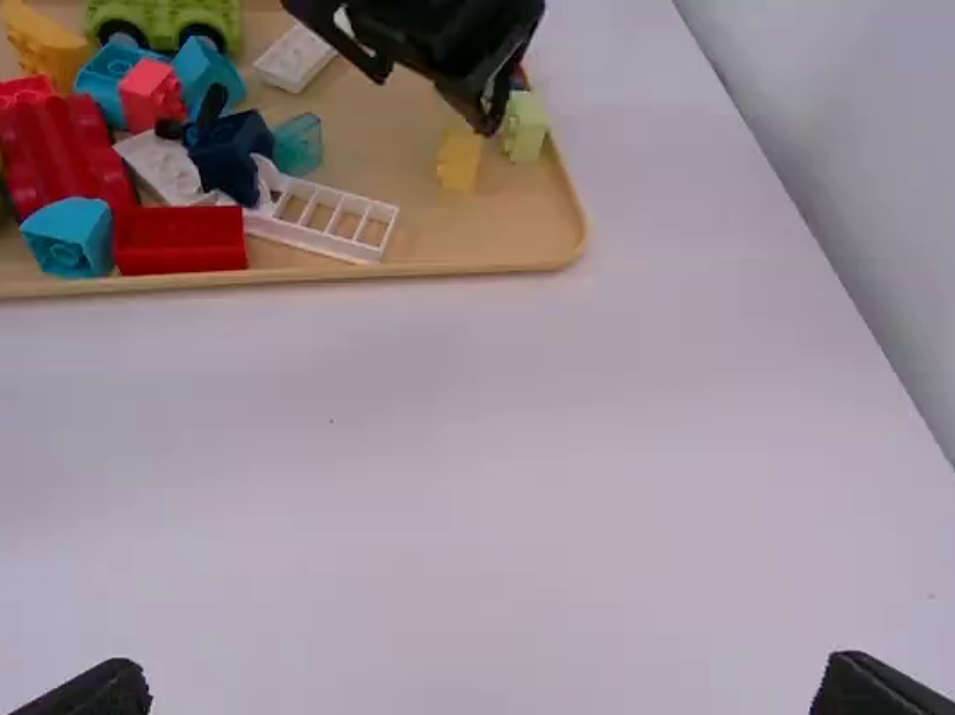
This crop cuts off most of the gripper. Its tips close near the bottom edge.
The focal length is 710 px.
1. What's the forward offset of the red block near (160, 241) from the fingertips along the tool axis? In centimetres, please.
29.6 centimetres
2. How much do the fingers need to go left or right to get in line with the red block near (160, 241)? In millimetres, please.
left by 167 millimetres
